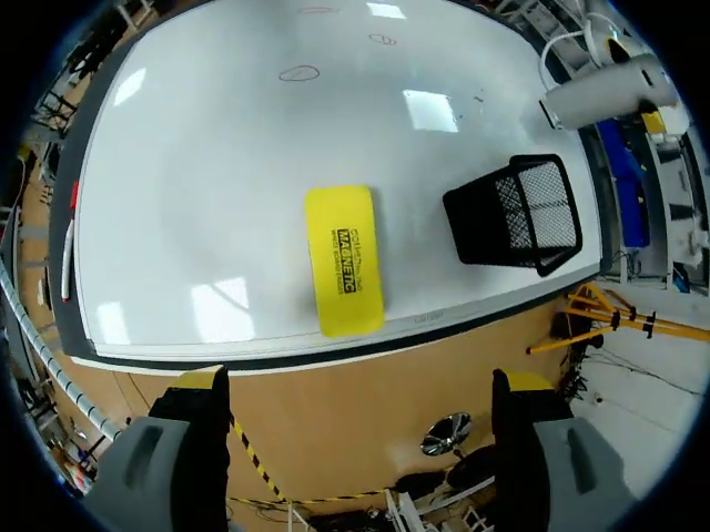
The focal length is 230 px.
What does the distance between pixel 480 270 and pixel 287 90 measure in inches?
10.59

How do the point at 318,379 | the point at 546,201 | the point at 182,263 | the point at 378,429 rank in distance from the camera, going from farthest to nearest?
1. the point at 378,429
2. the point at 318,379
3. the point at 182,263
4. the point at 546,201

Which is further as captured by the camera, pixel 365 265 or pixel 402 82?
pixel 402 82

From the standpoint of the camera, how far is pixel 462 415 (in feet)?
3.793

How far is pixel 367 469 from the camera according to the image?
1.080 m

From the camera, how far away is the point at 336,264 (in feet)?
0.544

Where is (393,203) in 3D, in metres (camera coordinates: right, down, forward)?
(0.028, -0.059, 0.197)

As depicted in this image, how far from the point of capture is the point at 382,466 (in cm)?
109.6

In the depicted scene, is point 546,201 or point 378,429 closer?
point 546,201

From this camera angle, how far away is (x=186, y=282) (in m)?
0.167

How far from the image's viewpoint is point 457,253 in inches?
8.32

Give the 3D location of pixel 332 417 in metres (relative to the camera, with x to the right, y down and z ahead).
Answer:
(-0.146, 0.743, 1.020)

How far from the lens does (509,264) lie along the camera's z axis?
0.480 ft

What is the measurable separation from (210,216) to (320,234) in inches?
4.09

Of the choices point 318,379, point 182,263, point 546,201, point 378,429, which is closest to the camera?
point 546,201

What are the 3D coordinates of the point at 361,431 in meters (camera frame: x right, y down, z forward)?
(0.001, 0.868, 1.052)

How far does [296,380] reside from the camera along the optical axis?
98.1 cm

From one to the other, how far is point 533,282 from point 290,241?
11.12 inches

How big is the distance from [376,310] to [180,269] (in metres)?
0.177

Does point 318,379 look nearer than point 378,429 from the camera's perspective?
Yes

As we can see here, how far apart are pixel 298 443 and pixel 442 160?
1.382 m

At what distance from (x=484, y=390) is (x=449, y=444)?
0.420 meters

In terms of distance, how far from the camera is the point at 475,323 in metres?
0.225
